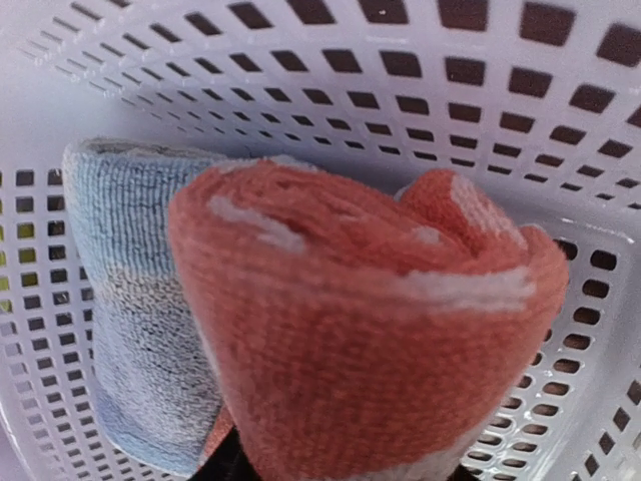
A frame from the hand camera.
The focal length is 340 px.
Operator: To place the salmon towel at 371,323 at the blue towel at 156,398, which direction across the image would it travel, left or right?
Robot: Left.
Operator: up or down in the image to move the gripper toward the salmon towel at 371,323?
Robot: Up.
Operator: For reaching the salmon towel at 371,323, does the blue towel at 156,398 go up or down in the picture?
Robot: Up.
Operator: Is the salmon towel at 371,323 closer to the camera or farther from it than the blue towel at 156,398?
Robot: Closer.
